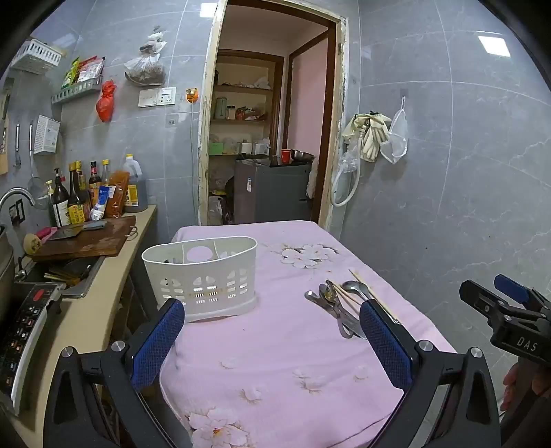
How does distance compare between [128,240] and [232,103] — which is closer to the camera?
[128,240]

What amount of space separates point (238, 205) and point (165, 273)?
1.512 meters

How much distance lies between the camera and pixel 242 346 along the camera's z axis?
0.983 ft

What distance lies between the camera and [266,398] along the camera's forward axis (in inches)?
8.12

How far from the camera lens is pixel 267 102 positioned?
2.022 metres

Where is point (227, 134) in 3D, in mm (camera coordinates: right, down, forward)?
(-486, -1140, 2058)

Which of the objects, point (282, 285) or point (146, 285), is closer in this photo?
point (282, 285)

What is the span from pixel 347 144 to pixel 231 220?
1.328 metres

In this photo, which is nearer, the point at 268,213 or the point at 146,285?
the point at 146,285

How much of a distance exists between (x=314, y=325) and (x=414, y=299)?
753 millimetres

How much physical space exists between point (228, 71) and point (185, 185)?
5.778 feet

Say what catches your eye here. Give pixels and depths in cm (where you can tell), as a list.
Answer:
- cutting board (85,241)
- white slotted utensil caddy (201,277): 30.2 cm
- counter (103,293): 33.5 cm
- induction cooker (27,331)
- pink flowered tablecloth (276,345): 30.7 cm

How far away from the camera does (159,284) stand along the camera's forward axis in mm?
293

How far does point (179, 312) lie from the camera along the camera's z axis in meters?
0.099

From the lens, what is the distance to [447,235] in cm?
63.3

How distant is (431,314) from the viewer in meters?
0.700

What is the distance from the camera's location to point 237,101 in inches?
75.78

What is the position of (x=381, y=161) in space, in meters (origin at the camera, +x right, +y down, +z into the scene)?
(0.557, -0.404, 0.929)
